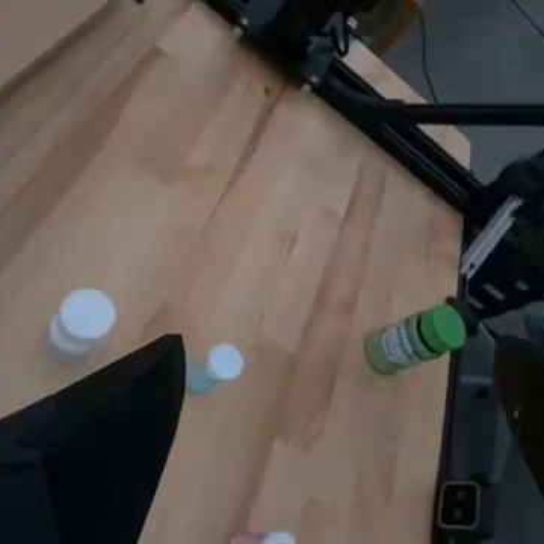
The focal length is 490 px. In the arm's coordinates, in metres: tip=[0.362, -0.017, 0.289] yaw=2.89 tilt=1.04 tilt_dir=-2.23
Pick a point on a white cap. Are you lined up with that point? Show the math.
White cap: pixel (225, 361)
Where the gripper would land, going straight down: (63, 507)
Gap right in the picture ≈ 0.074 m
Gap up in the picture ≈ 0.095 m
Picture right, in the arm's axes = (cos(yaw), sin(yaw)) = (cos(2.89), sin(2.89)) = (-0.969, 0.249)
Picture up, in the arm's axes = (-sin(yaw), cos(yaw)) = (-0.249, -0.969)
Move = gap right * picture right + gap up * picture up = 0.074 * (-0.969, 0.249) + 0.095 * (-0.249, -0.969) = (-0.095, -0.074) m
Goal = tip + move = (0.362, -0.017) + (-0.095, -0.074) = (0.267, -0.091) m
Distance to move = sqrt((-0.095)^2 + (-0.074)^2) = 0.120 m
Lined up (within 0.02 m)? 0.120 >= 0.02, so no
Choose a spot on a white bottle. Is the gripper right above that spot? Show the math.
White bottle: pixel (80, 325)
Where the gripper would land, going straight down: (63, 507)
Gap right in the picture ≈ -0.028 m (as if seen from straight overhead; perspective puts the point's pixel right of the landing spot)
Gap up in the picture ≈ 0.093 m
Picture right, in the arm's axes = (cos(yaw), sin(yaw)) = (cos(2.89), sin(2.89)) = (-0.969, 0.249)
Picture up, in the arm's axes = (-sin(yaw), cos(yaw)) = (-0.249, -0.969)
Move = gap right * picture right + gap up * picture up = -0.028 * (-0.969, 0.249) + 0.093 * (-0.249, -0.969) = (0.004, -0.097) m
Goal = tip + move = (0.362, -0.017) + (0.004, -0.097) = (0.366, -0.114) m
Distance to move = sqrt(0.004^2 + (-0.097)^2) = 0.097 m
Lined up (within 0.02 m)? 0.097 >= 0.02, so no
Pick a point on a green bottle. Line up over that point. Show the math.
Green bottle: pixel (426, 334)
Where the gripper would land, going straight down: (63, 507)
Gap right in the picture ≈ 0.264 m
Gap up in the picture ≈ 0.159 m
Picture right, in the arm's axes = (cos(yaw), sin(yaw)) = (cos(2.89), sin(2.89)) = (-0.969, 0.249)
Picture up, in the arm's axes = (-sin(yaw), cos(yaw)) = (-0.249, -0.969)
Move = gap right * picture right + gap up * picture up = 0.264 * (-0.969, 0.249) + 0.159 * (-0.249, -0.969) = (-0.295, -0.088) m
Goal = tip + move = (0.362, -0.017) + (-0.295, -0.088) = (0.067, -0.105) m
Distance to move = sqrt((-0.295)^2 + (-0.088)^2) = 0.308 m
Already lined up (within 0.02 m)? 0.308 >= 0.02, so no
